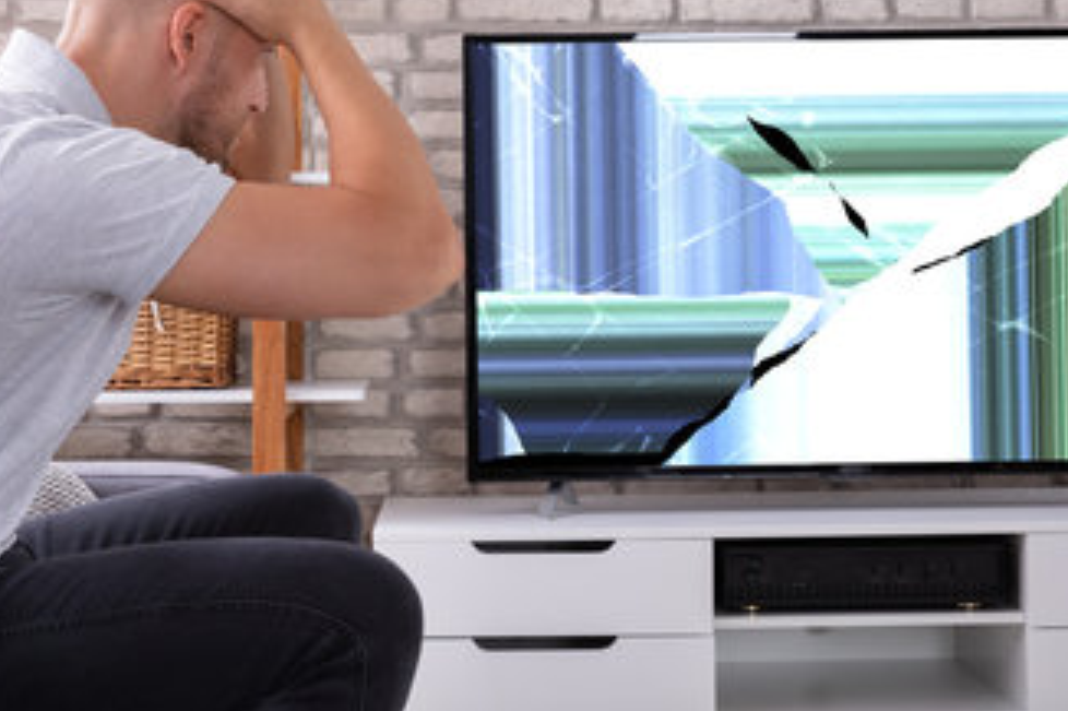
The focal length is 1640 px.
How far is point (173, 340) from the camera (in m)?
2.78
